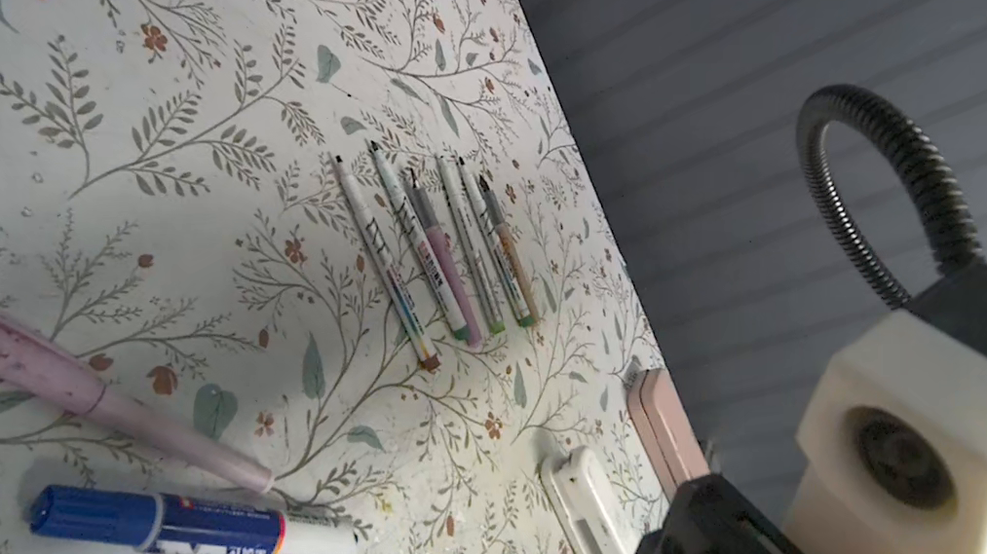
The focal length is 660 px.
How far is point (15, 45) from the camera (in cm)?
25.4
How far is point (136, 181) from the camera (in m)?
0.280
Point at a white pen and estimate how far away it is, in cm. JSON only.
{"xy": [388, 175], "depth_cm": 42.8}
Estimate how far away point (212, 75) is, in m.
0.334
